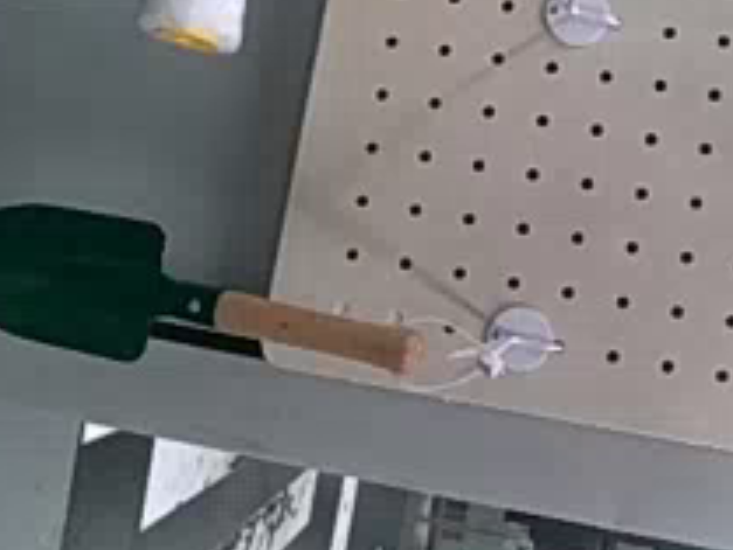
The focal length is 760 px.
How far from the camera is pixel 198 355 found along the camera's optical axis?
1.530ft

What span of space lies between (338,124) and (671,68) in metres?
0.179

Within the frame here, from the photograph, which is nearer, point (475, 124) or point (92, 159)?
point (475, 124)

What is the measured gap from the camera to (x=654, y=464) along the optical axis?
406mm

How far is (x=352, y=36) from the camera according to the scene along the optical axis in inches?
16.31

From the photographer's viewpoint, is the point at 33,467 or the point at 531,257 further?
the point at 33,467

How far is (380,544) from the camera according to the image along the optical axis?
4057 millimetres

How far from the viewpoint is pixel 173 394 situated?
0.471 m

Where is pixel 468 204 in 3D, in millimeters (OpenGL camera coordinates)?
(55, 37, -398)

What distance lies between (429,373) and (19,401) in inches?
10.13

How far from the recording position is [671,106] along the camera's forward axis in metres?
0.376

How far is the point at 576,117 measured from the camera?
0.387 metres

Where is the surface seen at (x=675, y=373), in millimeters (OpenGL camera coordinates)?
(160, -51, -374)

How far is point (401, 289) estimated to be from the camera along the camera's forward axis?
1.327 feet

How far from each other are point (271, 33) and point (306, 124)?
7.9 cm

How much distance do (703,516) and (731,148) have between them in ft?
0.672

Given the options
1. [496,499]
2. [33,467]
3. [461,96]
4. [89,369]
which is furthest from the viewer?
[33,467]

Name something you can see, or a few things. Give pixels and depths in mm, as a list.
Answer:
- trowel (152, 296): 347 mm
